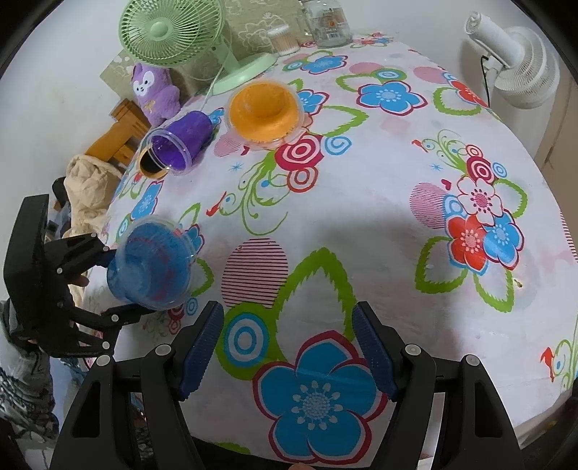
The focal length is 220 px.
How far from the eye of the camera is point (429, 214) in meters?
0.129

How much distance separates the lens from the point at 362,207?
0.497 feet

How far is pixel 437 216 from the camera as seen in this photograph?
0.126 meters

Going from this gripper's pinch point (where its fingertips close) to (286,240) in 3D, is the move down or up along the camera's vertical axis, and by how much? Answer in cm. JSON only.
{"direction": "up", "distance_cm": 4.1}

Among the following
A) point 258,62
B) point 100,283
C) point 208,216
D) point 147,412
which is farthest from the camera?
point 258,62

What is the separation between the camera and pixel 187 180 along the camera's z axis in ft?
0.868

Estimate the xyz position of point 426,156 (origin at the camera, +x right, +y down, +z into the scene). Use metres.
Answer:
(0.114, -0.075, 0.145)

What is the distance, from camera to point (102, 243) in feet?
0.607

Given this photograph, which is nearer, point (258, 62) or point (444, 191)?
point (444, 191)

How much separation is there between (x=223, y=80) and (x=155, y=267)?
0.444 metres

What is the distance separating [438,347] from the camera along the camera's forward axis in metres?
0.096

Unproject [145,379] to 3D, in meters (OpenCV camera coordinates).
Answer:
(-0.048, 0.044, 0.054)

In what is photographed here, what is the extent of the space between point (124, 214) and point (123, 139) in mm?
472

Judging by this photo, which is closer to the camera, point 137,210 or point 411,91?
point 411,91

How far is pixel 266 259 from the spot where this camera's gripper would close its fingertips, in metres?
0.048

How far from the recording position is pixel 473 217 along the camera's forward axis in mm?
113

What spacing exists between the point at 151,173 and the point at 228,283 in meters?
0.265

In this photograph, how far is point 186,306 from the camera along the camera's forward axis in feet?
0.588

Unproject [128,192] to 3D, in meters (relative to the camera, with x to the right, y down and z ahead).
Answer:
(-0.328, -0.113, 0.366)

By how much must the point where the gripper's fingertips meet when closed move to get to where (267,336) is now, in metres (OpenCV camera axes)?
(-0.014, 0.023, 0.012)

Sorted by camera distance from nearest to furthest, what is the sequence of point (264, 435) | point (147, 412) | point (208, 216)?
point (147, 412), point (264, 435), point (208, 216)

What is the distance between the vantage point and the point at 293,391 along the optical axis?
119 mm

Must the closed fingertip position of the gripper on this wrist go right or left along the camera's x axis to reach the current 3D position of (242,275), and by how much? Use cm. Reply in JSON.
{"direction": "left", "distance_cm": 3.6}

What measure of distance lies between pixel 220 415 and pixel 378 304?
5.47 inches

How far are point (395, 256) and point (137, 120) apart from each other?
0.774m

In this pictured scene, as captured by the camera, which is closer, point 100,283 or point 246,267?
point 246,267

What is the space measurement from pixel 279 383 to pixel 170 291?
110 mm
